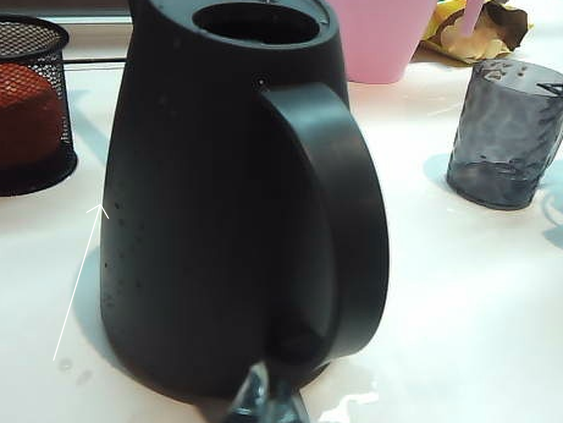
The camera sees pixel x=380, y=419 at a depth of 26.8 centimetres.
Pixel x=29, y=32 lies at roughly 39.8 centimetres from the camera.
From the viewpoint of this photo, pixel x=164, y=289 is 24.2 centimetres away.
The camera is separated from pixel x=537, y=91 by 40.2 centimetres.
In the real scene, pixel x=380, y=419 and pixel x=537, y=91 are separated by 27.3 centimetres, point to point.
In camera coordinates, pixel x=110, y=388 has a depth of 27.3 centimetres.
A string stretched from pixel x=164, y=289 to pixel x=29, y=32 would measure 25.6 centimetres.
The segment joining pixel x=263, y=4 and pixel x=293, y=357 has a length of 15.2 centimetres.
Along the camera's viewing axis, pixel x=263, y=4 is 23.3 centimetres out.
